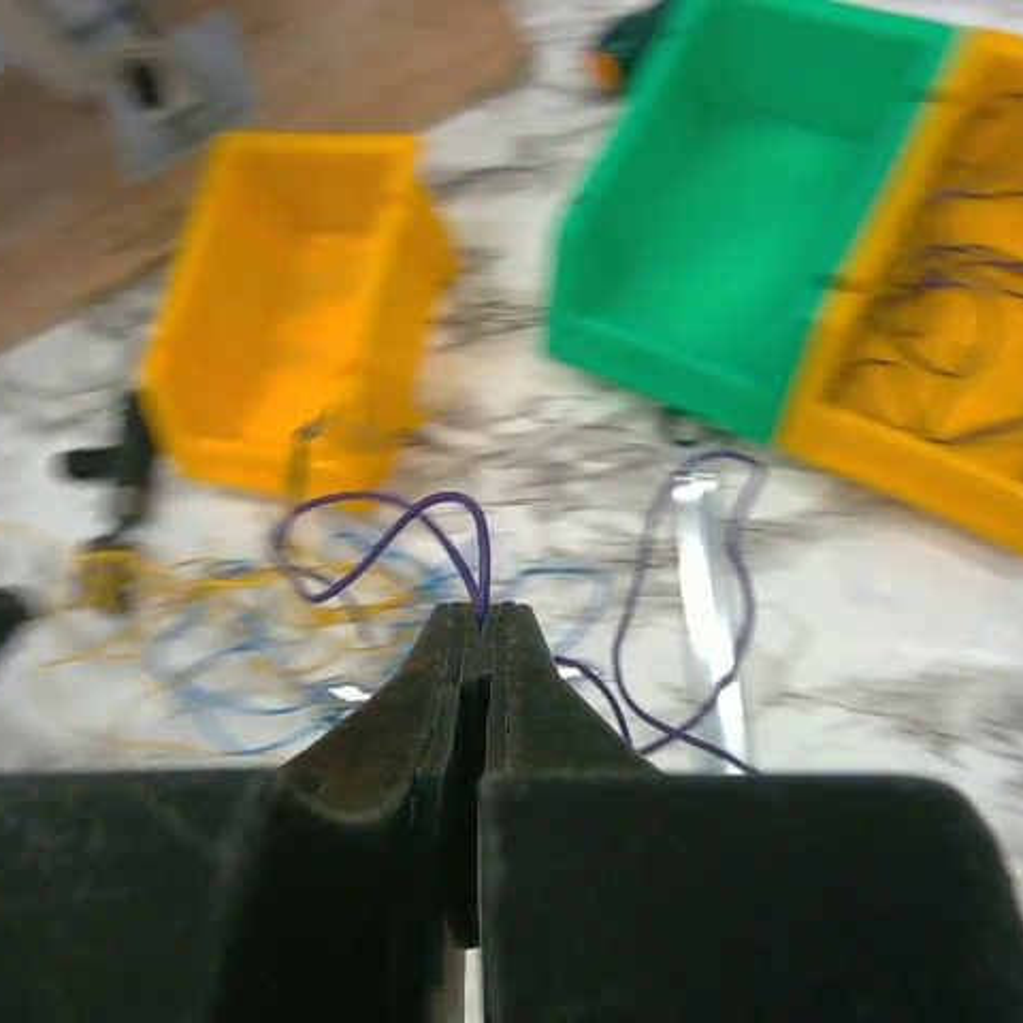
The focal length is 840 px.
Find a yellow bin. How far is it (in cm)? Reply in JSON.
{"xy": [314, 265], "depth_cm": 49.6}
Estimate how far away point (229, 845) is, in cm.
3.2
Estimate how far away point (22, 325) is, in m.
0.54
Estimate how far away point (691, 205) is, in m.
0.43
